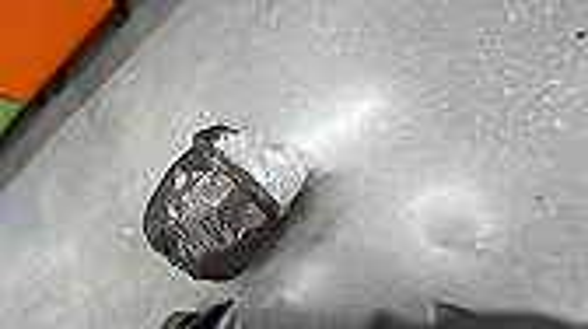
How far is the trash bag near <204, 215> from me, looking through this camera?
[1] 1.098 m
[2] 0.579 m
2
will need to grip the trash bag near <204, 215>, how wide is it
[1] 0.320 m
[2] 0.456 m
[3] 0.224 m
3
